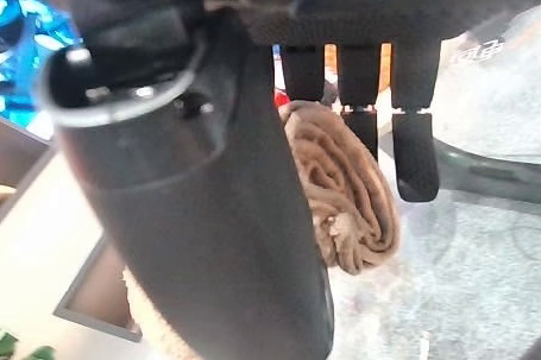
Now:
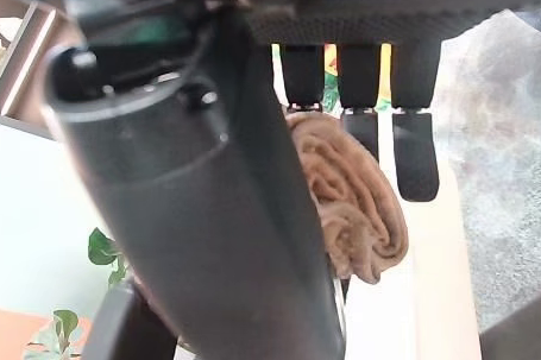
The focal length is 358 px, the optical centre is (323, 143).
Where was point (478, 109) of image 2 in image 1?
hidden
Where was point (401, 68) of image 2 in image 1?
on the gripper
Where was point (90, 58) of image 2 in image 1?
on the gripper
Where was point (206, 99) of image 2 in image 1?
moved
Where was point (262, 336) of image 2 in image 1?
moved
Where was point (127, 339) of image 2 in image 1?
out of view
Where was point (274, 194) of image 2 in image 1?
on the gripper
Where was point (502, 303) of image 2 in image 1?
out of view
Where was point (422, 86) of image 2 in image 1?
on the gripper
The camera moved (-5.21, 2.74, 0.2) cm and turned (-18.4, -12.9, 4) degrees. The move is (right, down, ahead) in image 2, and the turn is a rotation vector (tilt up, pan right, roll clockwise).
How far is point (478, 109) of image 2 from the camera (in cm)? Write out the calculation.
Match in image 1: hidden, so can't triangulate
Estimated depth ≈ 83.6 cm
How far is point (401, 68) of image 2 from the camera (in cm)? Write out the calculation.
Match in image 1: it moves with the camera, so can't triangulate
Estimated depth ≈ 12.6 cm
